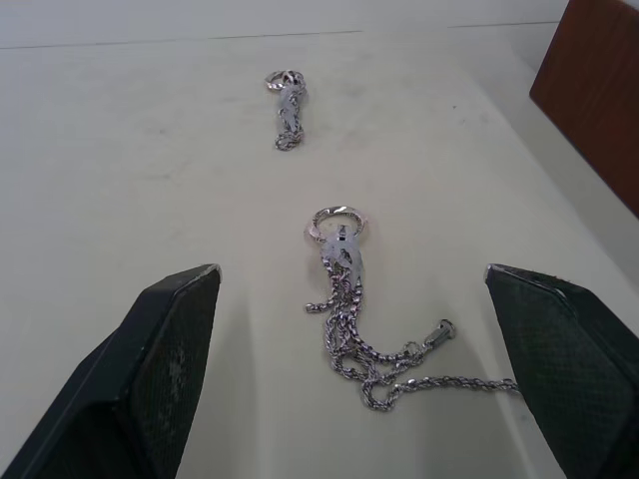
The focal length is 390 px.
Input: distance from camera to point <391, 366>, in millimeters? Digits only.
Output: 109
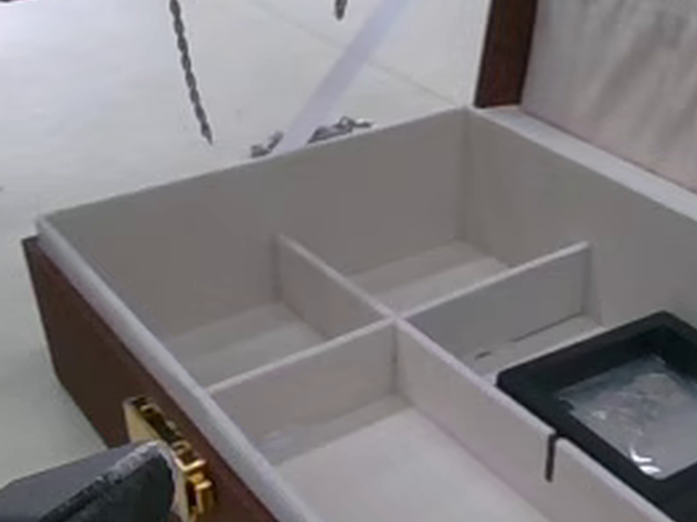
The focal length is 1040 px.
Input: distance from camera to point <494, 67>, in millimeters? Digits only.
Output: 395
